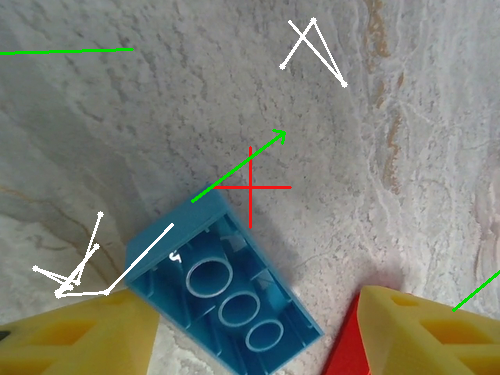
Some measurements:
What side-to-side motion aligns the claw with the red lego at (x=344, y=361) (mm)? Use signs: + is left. -41
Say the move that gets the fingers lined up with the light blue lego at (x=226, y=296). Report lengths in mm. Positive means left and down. [+9, -6]
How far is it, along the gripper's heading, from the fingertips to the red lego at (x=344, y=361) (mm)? 25
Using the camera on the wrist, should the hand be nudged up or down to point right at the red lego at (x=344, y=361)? down
